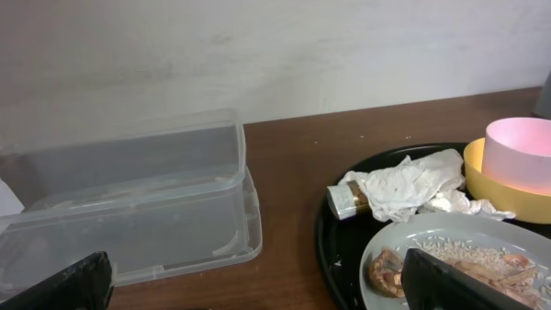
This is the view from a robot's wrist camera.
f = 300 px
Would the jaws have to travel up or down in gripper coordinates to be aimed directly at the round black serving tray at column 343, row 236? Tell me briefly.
Shift down.
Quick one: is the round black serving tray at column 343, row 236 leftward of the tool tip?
No.
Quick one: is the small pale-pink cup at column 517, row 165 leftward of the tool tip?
No.
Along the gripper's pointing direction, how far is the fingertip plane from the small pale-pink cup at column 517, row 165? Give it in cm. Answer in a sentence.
Projected onto the approach axis, the distance from the fingertips to the small pale-pink cup at column 517, row 165 comes to 18.1cm.
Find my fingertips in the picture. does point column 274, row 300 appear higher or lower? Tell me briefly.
Point column 274, row 300 is lower in the picture.
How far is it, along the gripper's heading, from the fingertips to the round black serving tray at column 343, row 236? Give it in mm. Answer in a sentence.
The round black serving tray at column 343, row 236 lies ahead of the gripper tips, along the gripper axis, by 184mm.
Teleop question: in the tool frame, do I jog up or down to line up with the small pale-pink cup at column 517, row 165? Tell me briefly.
Go down.
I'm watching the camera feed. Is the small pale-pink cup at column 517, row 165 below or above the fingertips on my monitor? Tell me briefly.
In the shot, the small pale-pink cup at column 517, row 165 is above the fingertips.
